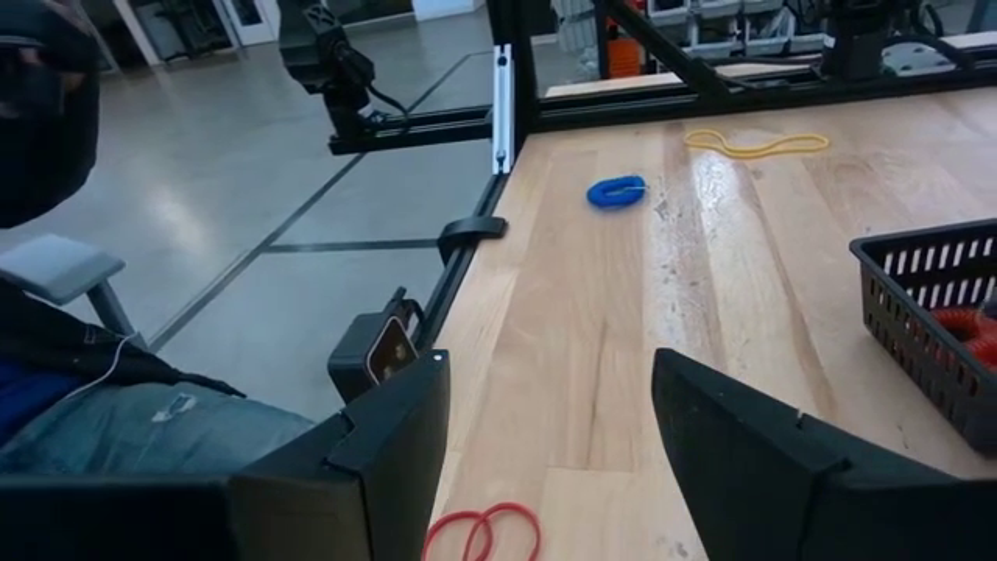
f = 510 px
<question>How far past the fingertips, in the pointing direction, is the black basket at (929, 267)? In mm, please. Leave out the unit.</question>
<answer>157</answer>
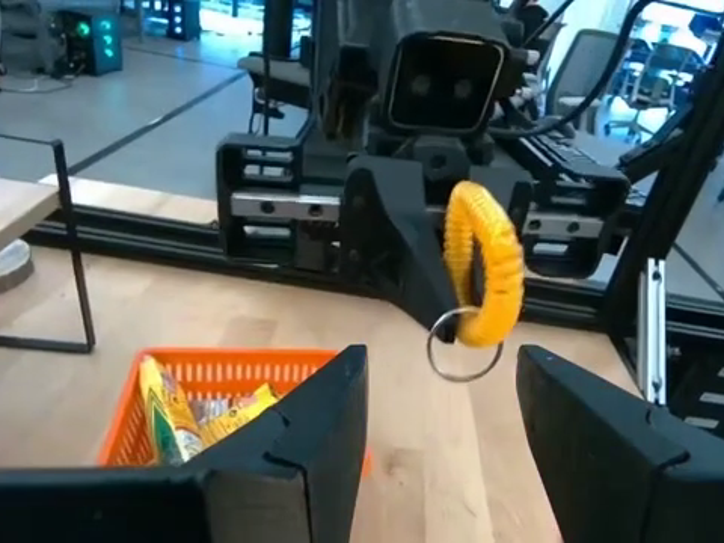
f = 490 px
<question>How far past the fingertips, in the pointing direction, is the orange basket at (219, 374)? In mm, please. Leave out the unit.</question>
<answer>217</answer>
